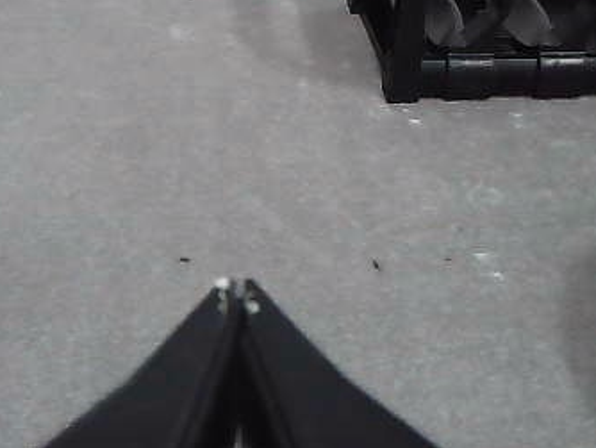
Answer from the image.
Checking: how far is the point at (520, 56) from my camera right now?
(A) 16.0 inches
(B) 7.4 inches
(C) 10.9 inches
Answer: A
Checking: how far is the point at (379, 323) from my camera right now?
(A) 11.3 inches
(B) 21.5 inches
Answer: A
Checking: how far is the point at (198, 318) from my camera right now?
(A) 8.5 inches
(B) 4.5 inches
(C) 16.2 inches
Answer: B
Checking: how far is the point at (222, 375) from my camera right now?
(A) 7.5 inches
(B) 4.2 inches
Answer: B
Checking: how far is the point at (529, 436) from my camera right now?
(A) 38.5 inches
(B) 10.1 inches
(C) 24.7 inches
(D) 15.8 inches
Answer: B
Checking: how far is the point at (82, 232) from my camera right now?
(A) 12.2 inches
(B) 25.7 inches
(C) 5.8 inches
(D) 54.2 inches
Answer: A
